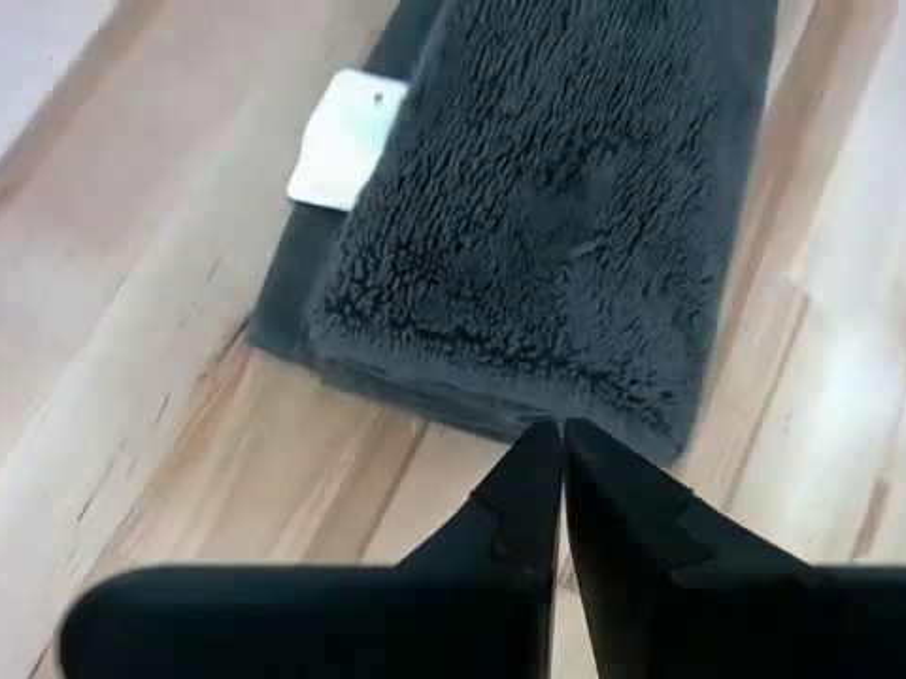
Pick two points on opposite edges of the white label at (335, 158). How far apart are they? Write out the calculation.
Real span ≈ 4.9 cm
Edges: (317, 205), (369, 75)
Span in pixels = √((369 − 317)² + (205 − 75)²) = 140 px
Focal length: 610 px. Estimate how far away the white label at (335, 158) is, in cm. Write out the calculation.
Depth = focal length × real span / span in pixels = 610 × 4.9 / 140 = 21.4 cm
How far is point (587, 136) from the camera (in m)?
0.198
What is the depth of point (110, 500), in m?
0.182
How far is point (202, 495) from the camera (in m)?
0.190
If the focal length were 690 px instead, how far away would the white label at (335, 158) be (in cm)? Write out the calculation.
Depth = focal length × real span / span in pixels = 690 × 4.9 / 140 = 24.2 cm
